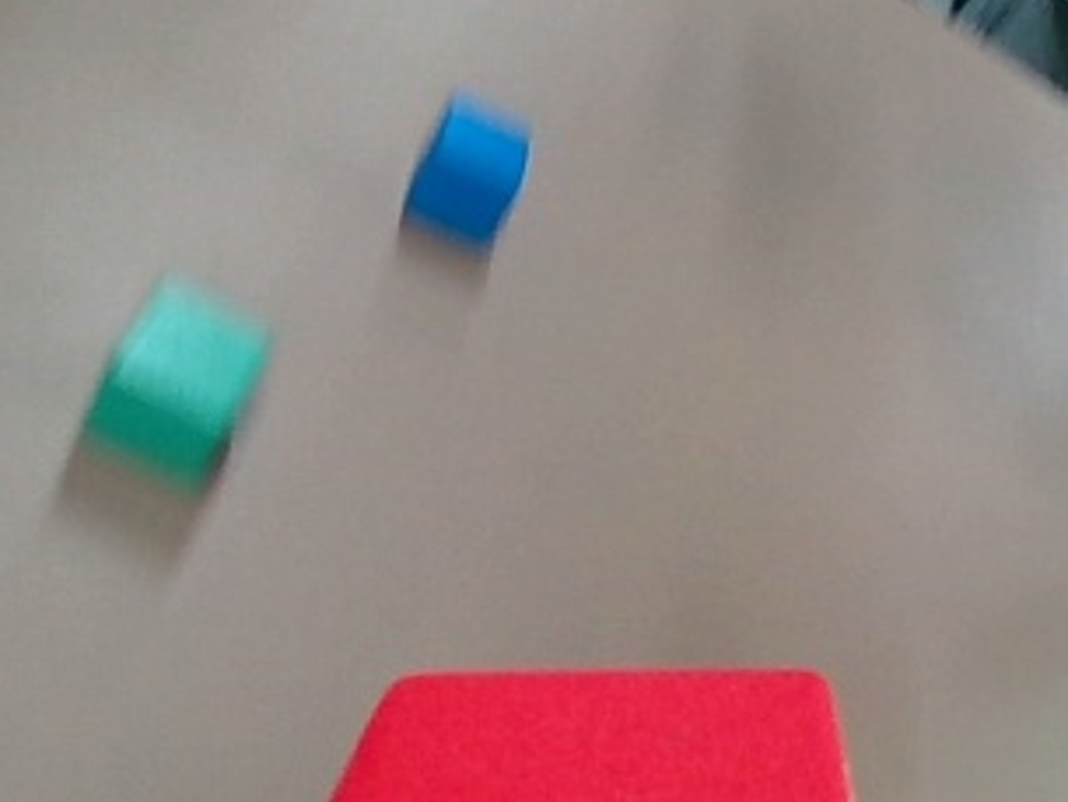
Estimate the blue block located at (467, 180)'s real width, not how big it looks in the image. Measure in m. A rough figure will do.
That'd be about 0.05m.
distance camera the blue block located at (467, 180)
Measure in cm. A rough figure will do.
The camera is 72cm from the blue block located at (467, 180).
